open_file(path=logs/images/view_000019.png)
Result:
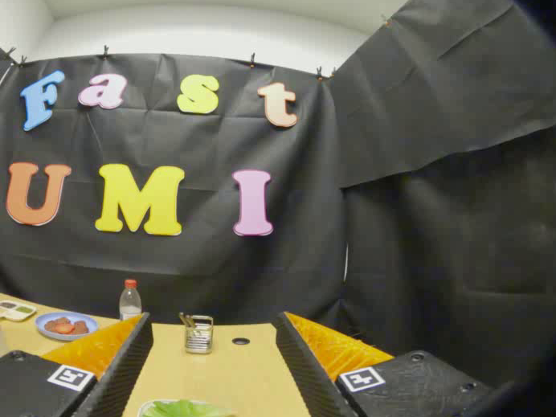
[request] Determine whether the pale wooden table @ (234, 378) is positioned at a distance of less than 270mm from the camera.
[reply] No
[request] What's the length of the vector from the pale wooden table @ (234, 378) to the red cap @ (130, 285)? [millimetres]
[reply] 403mm
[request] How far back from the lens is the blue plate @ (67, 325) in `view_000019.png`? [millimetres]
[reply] 495mm
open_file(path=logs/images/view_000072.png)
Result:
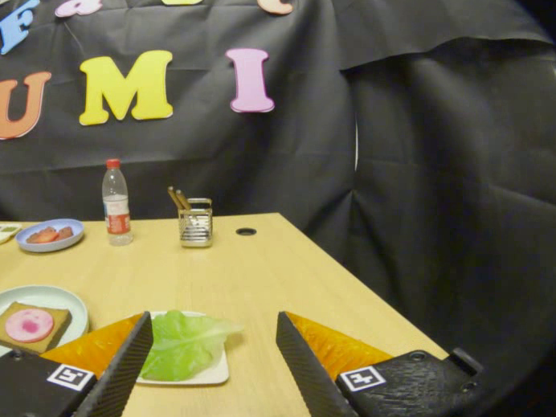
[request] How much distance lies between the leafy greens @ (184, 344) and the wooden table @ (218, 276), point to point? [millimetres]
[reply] 216mm
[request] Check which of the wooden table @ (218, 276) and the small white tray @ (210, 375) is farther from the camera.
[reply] The wooden table
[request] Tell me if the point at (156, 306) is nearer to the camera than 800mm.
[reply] Yes
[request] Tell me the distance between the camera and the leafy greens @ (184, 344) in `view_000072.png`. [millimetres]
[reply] 236mm
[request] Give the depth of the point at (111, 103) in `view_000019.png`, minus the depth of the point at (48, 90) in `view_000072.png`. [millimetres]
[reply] 321mm
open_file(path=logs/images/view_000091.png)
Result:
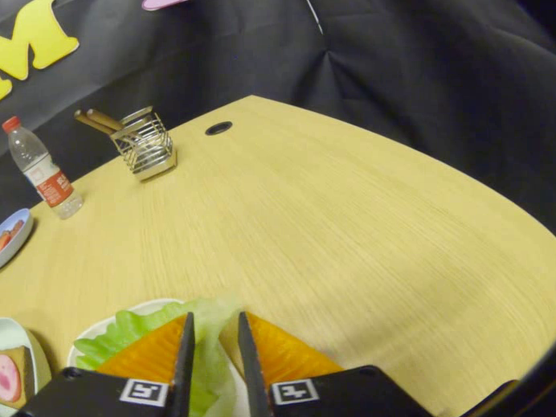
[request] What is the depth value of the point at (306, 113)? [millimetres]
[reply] 447mm
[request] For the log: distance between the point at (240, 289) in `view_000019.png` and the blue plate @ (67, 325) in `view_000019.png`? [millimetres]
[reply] 706mm
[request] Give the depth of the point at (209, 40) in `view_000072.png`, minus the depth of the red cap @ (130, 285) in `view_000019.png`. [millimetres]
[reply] 171mm
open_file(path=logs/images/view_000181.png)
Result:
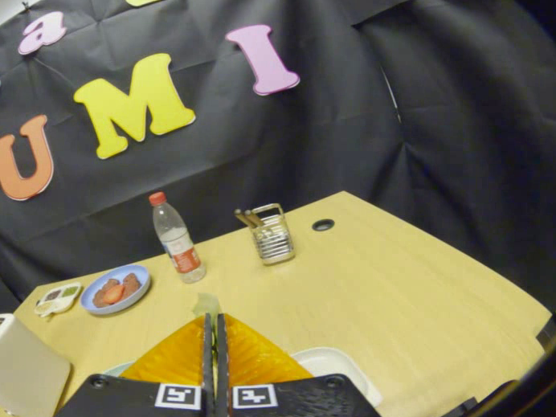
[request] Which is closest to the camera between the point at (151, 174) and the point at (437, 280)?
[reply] The point at (437, 280)
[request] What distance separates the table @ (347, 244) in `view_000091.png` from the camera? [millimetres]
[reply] 206mm
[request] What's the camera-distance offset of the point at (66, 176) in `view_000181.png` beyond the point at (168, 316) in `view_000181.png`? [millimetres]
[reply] 218mm
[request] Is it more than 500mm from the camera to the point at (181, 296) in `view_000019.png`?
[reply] Yes
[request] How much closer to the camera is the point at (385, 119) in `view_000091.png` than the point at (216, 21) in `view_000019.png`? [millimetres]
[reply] 621mm
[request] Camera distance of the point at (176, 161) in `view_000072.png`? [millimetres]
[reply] 862mm
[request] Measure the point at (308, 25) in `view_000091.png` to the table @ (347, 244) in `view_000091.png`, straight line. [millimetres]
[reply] 838mm
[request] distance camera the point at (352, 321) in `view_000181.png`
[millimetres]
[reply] 334mm
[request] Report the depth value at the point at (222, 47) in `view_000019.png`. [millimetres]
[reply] 1272mm
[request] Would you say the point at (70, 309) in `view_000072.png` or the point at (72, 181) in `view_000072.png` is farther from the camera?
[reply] The point at (72, 181) in `view_000072.png`
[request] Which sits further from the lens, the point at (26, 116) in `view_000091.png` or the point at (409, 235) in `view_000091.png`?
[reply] The point at (26, 116) in `view_000091.png`
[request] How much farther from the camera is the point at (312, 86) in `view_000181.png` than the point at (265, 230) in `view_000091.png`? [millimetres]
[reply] 576mm
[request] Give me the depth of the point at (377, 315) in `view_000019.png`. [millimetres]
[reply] 868mm
